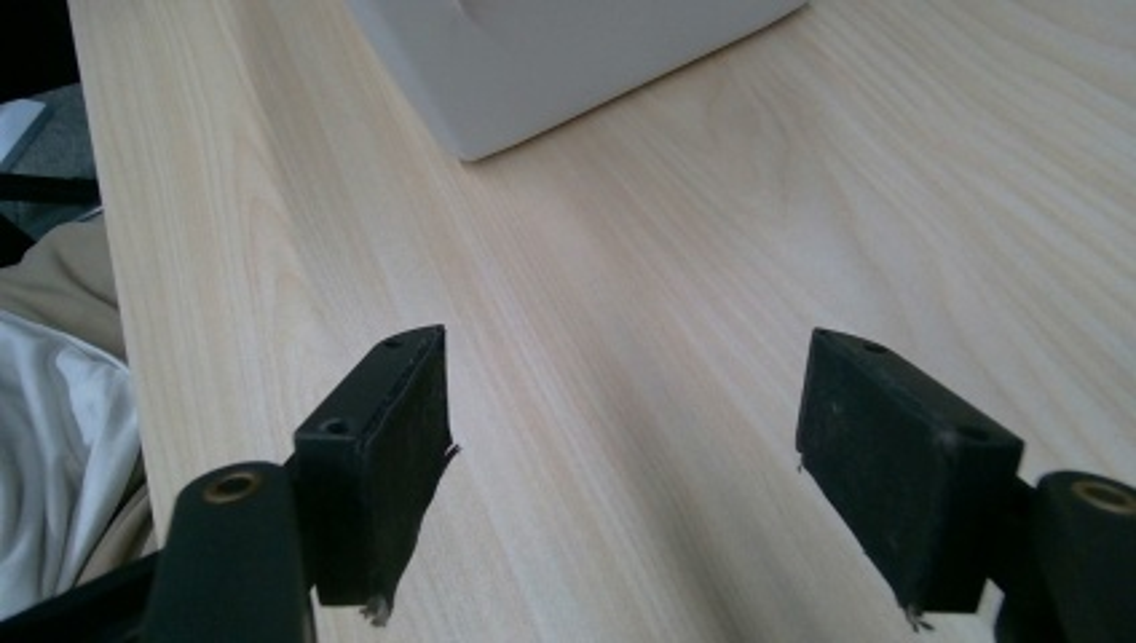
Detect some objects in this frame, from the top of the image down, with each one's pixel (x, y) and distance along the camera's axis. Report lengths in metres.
1. gray plastic box: [483, 76], 0.188 m
2. beige cloth: [65, 282], 0.355 m
3. white cloth: [68, 411], 0.309 m

